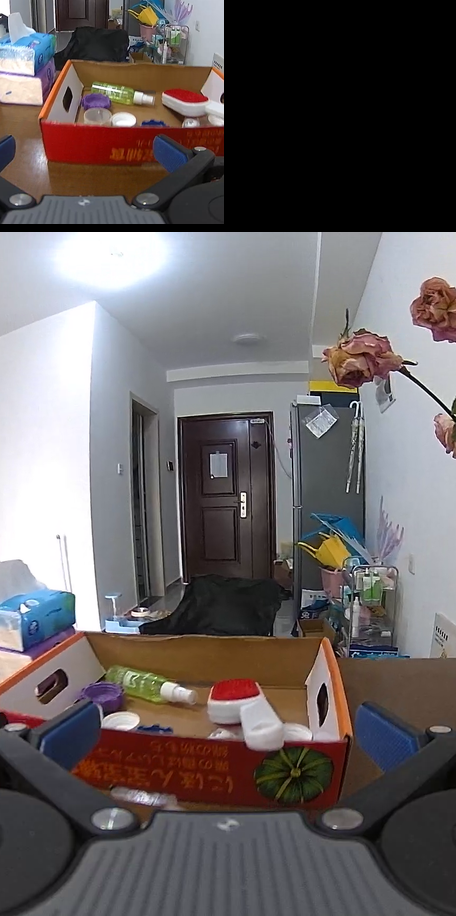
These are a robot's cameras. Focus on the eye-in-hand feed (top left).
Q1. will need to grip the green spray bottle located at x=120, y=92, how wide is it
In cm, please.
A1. about 4 cm

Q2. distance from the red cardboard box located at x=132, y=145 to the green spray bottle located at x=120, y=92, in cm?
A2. about 17 cm

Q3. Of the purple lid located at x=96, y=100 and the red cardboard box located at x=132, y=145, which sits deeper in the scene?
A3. the purple lid

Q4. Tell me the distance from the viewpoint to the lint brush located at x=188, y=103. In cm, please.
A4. about 32 cm

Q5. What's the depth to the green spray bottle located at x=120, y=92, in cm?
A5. about 42 cm

